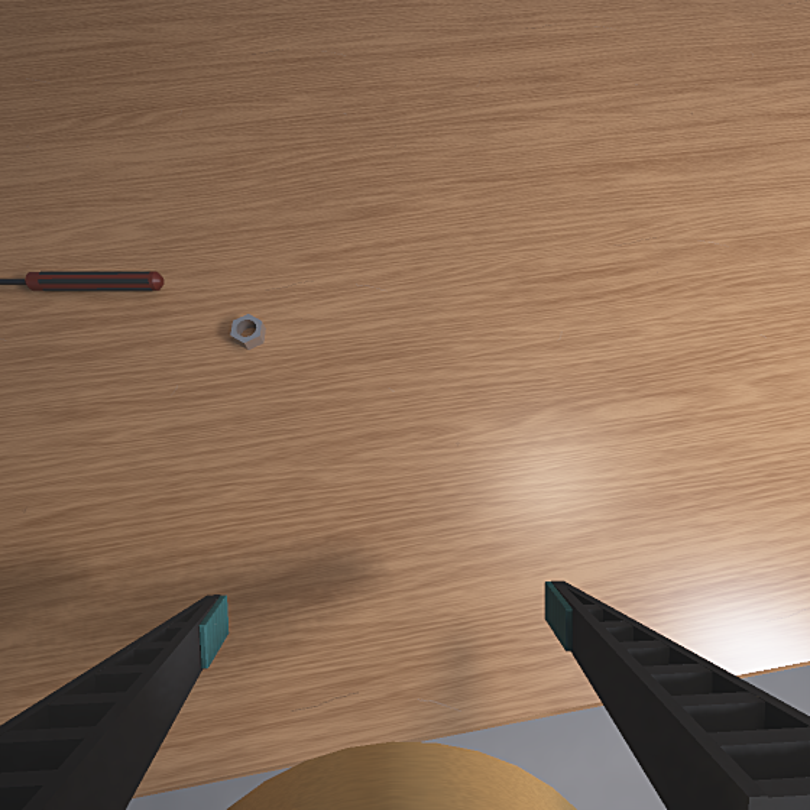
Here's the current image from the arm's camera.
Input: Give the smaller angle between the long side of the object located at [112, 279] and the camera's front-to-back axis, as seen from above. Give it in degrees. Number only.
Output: 88
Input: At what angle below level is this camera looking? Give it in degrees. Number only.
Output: 68
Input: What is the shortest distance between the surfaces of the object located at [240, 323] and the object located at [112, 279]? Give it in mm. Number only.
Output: 52
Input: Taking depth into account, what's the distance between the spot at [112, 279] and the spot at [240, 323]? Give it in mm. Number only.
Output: 79
